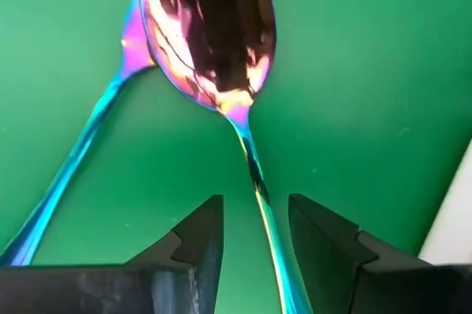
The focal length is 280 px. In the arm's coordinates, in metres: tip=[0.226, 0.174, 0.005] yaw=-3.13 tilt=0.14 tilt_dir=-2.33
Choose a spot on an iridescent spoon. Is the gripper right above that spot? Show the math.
Iridescent spoon: at (16, 256)
Going straight down, the gripper lands at: (246, 188)
Offset right in the image ≈ -0.109 m
Offset up in the image ≈ -0.032 m
Image right, in the arm's axes = (cos(yaw), sin(yaw)) = (cos(-3.13), sin(-3.13)) = (-1.000, -0.012)
Image up, in the arm's axes = (-sin(yaw), cos(yaw)) = (0.012, -1.000)
Move = offset right × image right + offset up × image up = -0.109 × (-1.000, -0.012) + (-0.032) × (0.012, -1.000) = (0.109, 0.033) m
New position = tip + move = (0.226, 0.174) + (0.109, 0.033) = (0.335, 0.207) m
Distance to move = √(0.109² + 0.033²) = 0.114 m
Lined up (within 0.02 m)? 0.114 ≥ 0.02, so no
